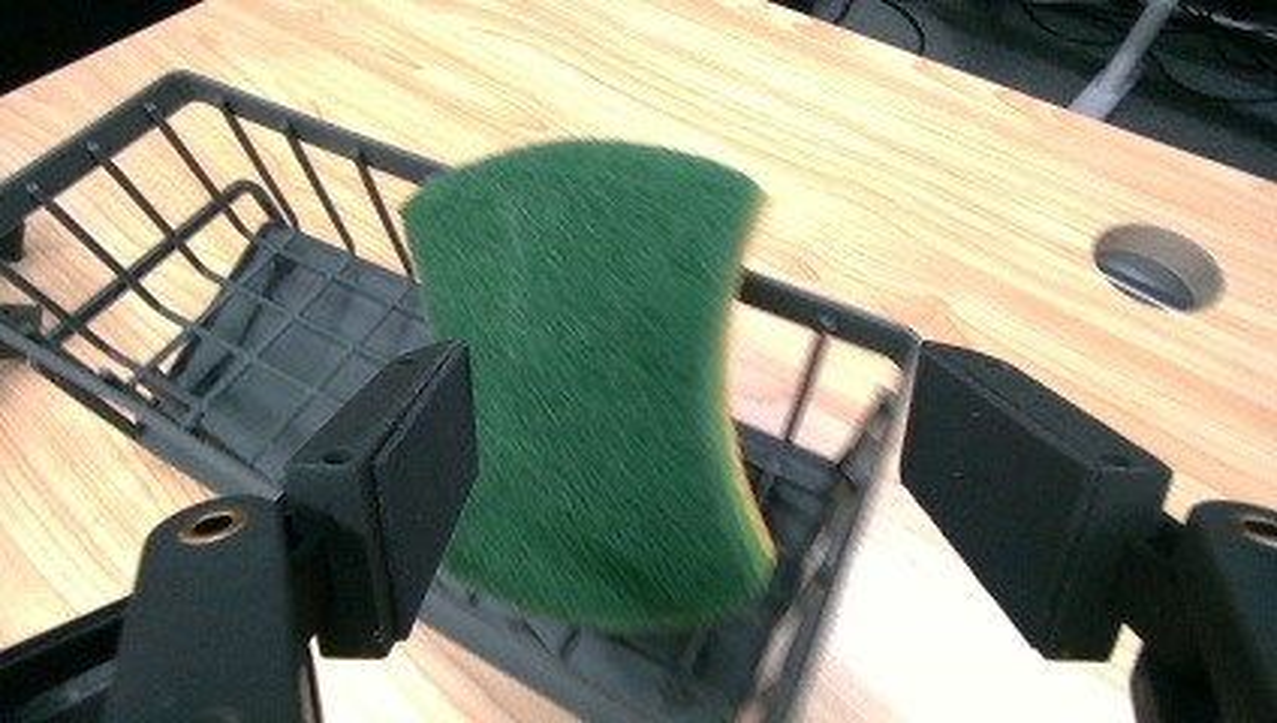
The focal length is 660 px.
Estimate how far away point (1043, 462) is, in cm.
7.0
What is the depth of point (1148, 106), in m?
1.32
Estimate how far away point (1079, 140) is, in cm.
32.4
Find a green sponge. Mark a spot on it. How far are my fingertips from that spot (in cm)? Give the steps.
Where the fingertips would meet: pixel (689, 399), depth ~ 11.2 cm
Green sponge: pixel (579, 236), depth ~ 12.7 cm
Forward = object depth - fingertip depth = 12.7 - 11.2 = 1.5 cm
Right of the fingertips ~ -2.0 cm
Down from the fingertips ~ -3.1 cm
Straight-line distance = sqrt(forward**2 + right**2 + down**2) = sqrt(1.5**2 + (-2.0)**2 + (-3.1)**2) = 4.0 cm
